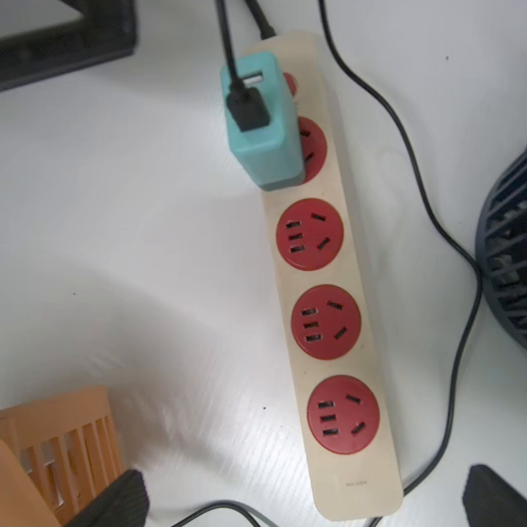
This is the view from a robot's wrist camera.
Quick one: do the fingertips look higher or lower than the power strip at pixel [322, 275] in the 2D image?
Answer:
Lower.
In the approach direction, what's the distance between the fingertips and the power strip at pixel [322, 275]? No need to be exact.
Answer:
Approximately 0.11 metres.
